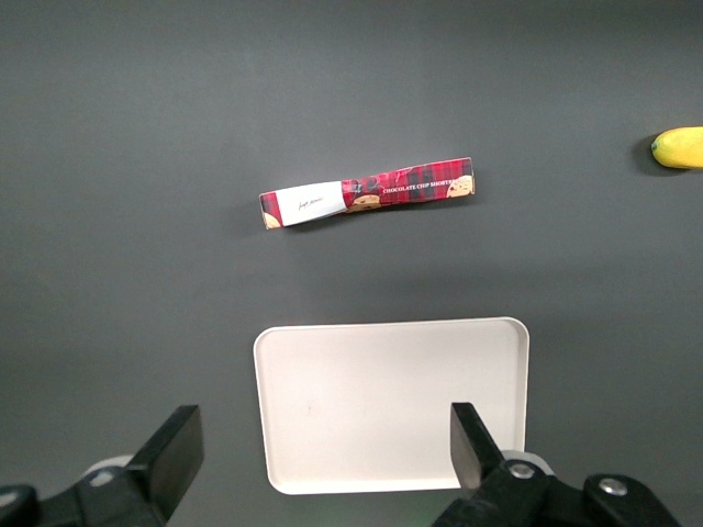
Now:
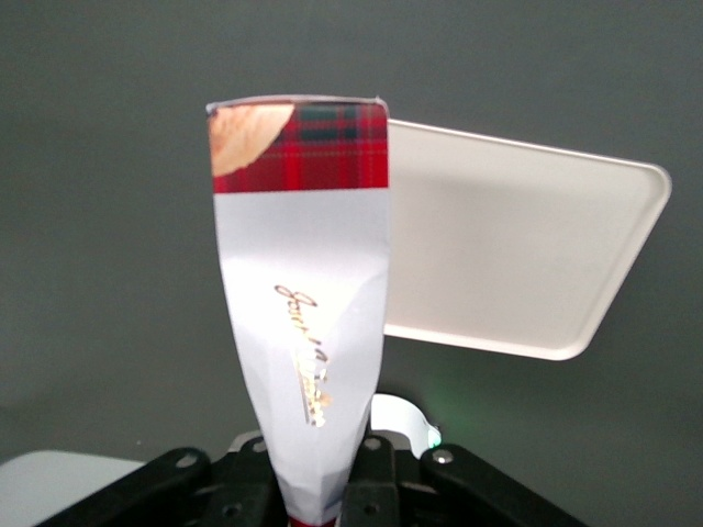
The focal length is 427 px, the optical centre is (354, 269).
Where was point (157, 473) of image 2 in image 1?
on the gripper
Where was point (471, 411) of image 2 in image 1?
out of view
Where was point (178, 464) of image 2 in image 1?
on the gripper
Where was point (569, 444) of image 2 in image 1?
out of view
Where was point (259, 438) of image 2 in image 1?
on the gripper
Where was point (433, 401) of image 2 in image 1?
out of view
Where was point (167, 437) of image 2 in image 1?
out of view
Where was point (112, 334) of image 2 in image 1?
out of view
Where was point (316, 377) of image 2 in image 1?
out of view
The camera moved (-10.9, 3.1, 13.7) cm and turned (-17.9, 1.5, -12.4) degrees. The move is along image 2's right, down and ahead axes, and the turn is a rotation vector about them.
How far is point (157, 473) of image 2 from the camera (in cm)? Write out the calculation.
In image 1: it moves with the camera, so can't triangulate
Depth ≈ 10.4 cm
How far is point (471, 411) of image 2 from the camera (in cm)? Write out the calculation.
In image 1: out of view, so can't triangulate
Depth ≈ 58.0 cm
